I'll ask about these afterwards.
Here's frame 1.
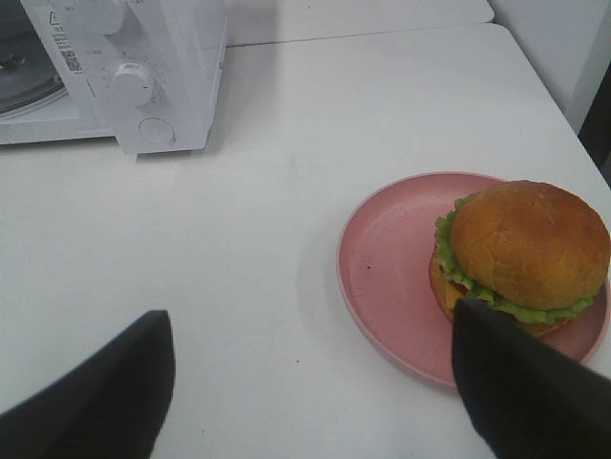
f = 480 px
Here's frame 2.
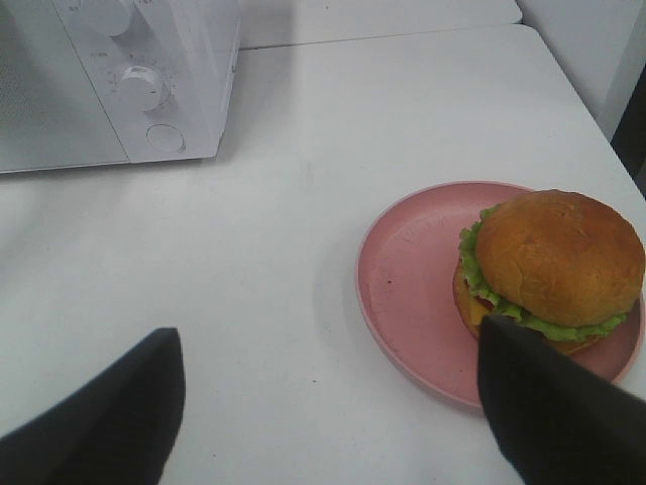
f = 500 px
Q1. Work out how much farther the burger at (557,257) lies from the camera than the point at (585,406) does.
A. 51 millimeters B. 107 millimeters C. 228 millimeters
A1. C

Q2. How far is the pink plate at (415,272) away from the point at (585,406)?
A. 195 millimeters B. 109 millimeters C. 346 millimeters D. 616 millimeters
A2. C

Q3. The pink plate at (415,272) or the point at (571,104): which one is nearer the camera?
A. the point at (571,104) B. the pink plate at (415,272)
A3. B

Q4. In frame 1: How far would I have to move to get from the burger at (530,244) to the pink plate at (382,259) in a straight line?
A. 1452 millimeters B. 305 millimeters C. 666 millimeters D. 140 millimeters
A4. D

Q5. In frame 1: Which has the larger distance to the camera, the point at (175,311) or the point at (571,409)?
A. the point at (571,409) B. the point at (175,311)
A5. B

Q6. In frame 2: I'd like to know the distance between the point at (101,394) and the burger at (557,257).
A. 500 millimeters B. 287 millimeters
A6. B

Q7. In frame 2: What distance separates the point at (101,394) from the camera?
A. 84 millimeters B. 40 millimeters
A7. A

